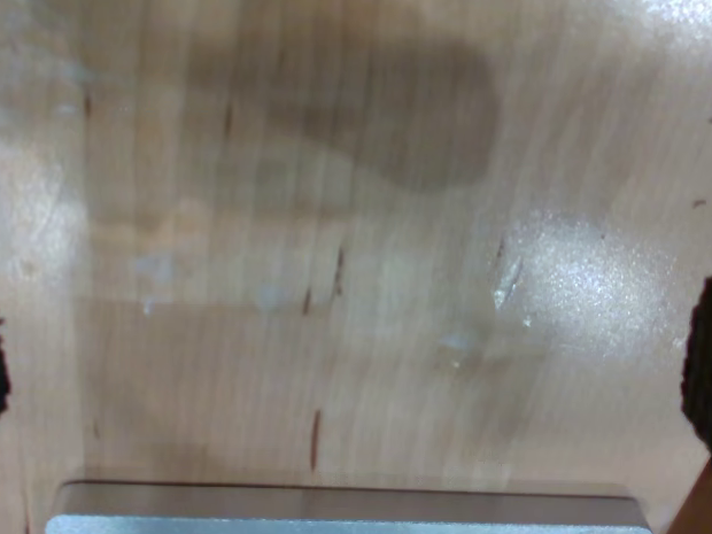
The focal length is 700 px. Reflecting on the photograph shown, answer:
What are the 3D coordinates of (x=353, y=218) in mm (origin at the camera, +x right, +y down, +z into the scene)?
(-1, -9, 127)

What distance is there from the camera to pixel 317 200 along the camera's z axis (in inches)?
4.91

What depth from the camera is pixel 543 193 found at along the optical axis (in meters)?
0.128

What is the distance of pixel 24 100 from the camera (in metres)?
0.112

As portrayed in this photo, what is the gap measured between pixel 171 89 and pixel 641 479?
13.9 cm

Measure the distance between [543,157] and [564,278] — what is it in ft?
0.088

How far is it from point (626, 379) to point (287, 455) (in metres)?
0.076

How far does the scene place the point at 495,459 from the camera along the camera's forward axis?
162 millimetres

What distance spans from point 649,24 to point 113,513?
14.1 cm

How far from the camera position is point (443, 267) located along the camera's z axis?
0.440ft

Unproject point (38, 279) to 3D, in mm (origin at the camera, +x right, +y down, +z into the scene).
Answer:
(-57, 2, 128)

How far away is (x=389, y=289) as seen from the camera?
13.6 centimetres

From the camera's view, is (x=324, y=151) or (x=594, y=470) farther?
(x=594, y=470)

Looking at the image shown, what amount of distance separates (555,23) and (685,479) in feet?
0.389

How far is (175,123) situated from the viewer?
0.115 m

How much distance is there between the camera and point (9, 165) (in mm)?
117

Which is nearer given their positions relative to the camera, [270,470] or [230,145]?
[230,145]

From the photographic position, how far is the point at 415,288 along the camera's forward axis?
0.447ft

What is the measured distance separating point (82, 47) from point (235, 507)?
3.95 inches

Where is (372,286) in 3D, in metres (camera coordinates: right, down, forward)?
(0.003, 0.004, 0.135)

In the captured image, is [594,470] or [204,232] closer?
[204,232]
